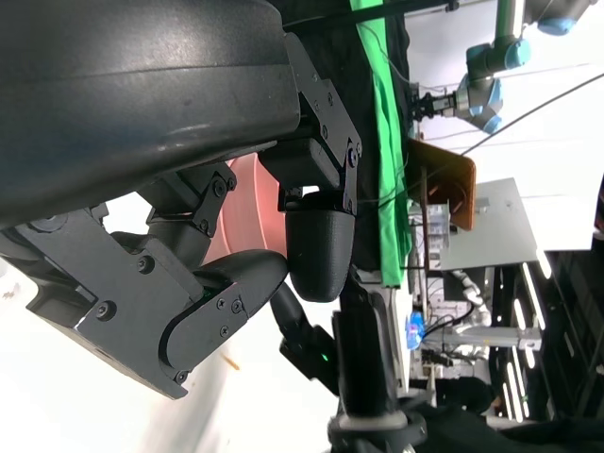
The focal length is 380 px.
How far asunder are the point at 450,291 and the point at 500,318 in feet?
7.760

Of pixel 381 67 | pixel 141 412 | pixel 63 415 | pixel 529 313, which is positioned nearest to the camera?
pixel 63 415

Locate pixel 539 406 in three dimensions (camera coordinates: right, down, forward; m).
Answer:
(2.687, 2.084, 4.284)

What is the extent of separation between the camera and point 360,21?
820 mm

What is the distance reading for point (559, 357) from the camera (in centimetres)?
410.7

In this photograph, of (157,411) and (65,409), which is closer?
(65,409)

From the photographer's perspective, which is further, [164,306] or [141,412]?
[141,412]

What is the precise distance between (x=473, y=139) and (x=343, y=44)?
4.341 ft

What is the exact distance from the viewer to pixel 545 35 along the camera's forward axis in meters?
1.706

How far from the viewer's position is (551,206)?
2.208 metres

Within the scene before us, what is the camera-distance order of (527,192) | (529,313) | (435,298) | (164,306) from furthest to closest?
1. (529,313)
2. (435,298)
3. (527,192)
4. (164,306)

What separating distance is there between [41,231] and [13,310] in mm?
180

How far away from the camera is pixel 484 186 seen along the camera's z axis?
1.735m

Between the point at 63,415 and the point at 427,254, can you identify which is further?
the point at 427,254

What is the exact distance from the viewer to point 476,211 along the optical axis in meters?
1.637

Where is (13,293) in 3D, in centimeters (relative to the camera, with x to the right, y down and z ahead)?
(-16.0, 3.6, 20.2)

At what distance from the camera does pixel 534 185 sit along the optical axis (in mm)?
2159

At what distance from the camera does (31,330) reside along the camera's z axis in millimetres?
209

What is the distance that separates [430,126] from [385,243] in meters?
1.076

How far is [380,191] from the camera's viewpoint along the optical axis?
104.6 cm

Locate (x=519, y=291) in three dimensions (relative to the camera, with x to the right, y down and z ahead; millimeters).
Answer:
(2606, 795, 4558)

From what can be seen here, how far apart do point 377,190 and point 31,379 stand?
3.049ft

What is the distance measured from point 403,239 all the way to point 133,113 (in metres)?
1.240
